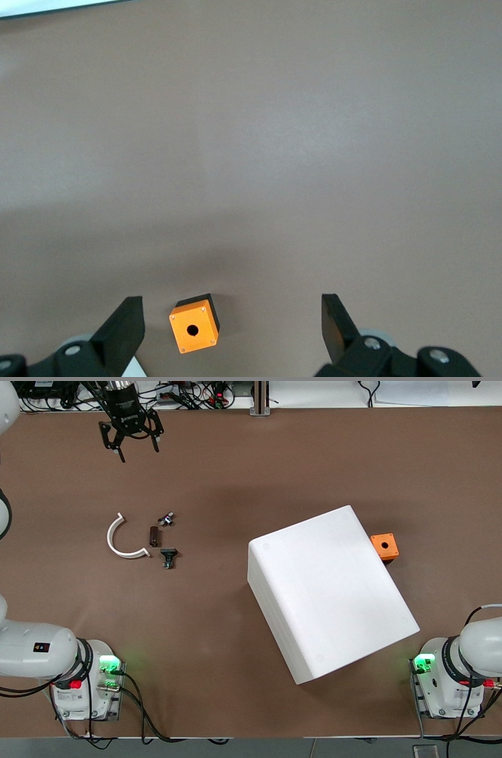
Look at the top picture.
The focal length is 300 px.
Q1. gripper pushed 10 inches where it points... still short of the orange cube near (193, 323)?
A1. Yes.

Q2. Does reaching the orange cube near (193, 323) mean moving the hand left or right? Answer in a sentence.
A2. With respect to the fingers, the orange cube near (193, 323) is located on the left.

